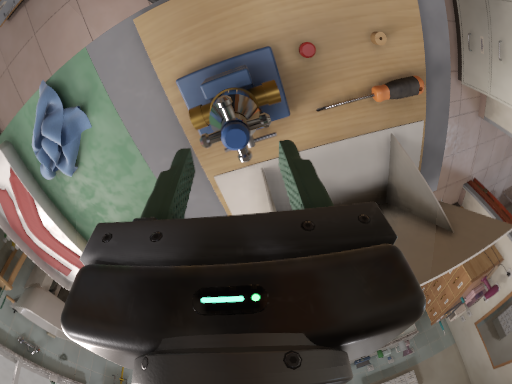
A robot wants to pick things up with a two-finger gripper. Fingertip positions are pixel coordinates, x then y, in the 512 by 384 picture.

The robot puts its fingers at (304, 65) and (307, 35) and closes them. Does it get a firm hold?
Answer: Yes

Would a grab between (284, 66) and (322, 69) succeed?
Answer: No

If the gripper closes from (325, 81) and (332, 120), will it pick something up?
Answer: No

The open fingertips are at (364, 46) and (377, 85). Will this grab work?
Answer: No

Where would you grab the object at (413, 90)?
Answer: [[381, 71], [390, 108]]

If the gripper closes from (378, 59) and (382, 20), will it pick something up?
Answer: Yes

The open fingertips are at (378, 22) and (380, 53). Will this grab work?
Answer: Yes

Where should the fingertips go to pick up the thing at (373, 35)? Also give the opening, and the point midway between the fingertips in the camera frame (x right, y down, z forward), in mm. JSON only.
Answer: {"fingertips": [[376, 25], [377, 50]], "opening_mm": 42, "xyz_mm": [186, -236, 265]}

